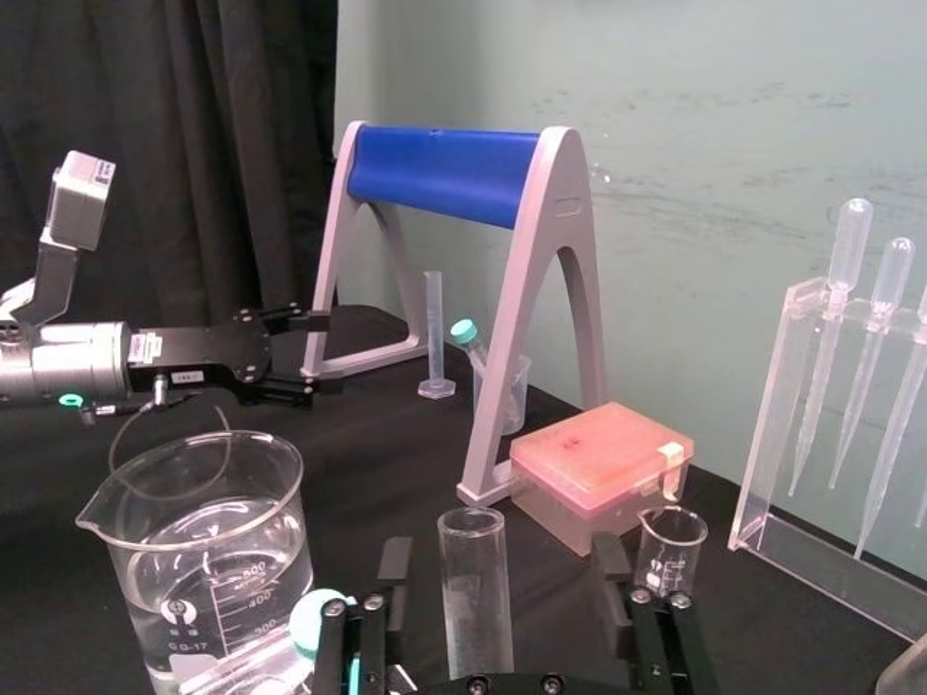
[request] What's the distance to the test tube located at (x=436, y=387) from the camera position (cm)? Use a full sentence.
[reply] The test tube located at (x=436, y=387) has a depth from the camera of 63cm.
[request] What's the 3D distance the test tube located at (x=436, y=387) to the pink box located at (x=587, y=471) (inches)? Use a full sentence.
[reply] The pink box located at (x=587, y=471) lies at a distance from the test tube located at (x=436, y=387) of about 10in.
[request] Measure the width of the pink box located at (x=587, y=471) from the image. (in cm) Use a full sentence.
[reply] The true width of the pink box located at (x=587, y=471) is 13cm.
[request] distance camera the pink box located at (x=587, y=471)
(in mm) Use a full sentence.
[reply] The distance from the camera to the pink box located at (x=587, y=471) is 394mm.
